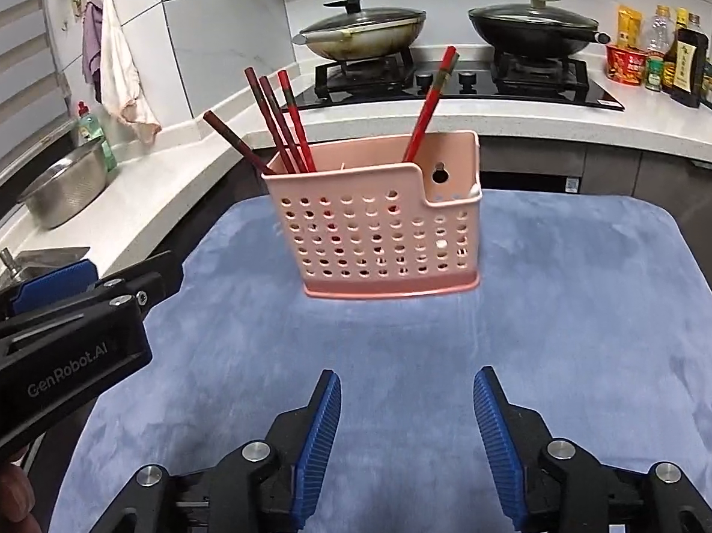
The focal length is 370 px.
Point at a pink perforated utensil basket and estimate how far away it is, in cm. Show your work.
Location: (372, 227)
Edges: (280, 224), (478, 210)
Size in pixels = √((478 - 280)² + (224 - 210)²) = 198 px
Actual size ≈ 18.0 cm
Distance from the camera = focal length · actual size / size in pixels = 370 · 18.0 / 198 = 33.6 cm
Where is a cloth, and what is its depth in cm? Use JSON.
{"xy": [596, 319], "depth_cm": 33.0}
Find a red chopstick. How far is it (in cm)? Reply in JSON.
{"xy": [449, 59], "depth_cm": 25.5}
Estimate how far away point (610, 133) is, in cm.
56.6
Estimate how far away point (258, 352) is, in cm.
34.7
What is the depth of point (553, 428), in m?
0.262
